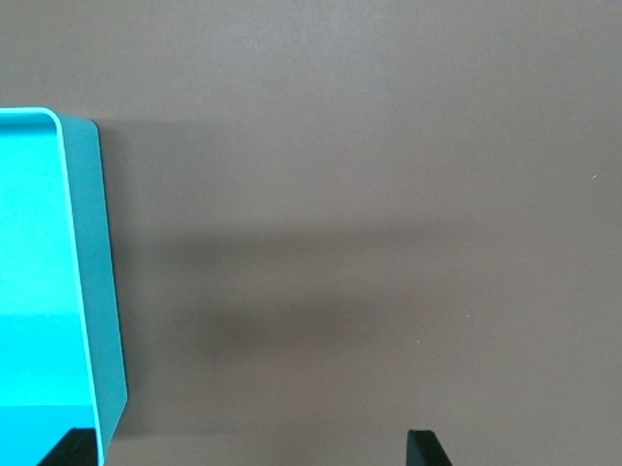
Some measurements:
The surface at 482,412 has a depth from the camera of 57.4 cm.
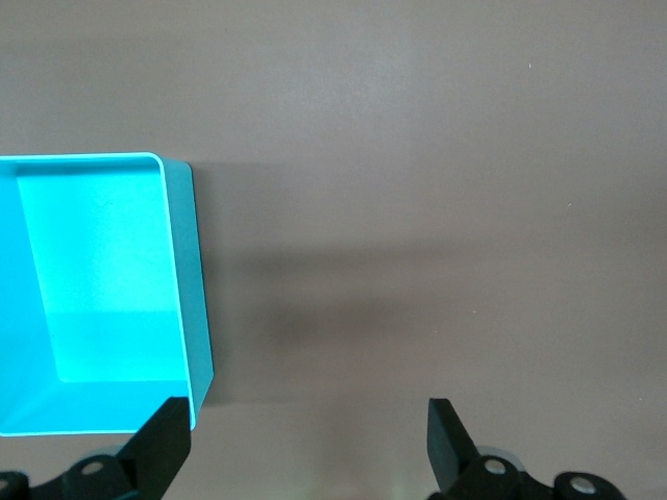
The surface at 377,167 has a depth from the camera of 49.9 cm.
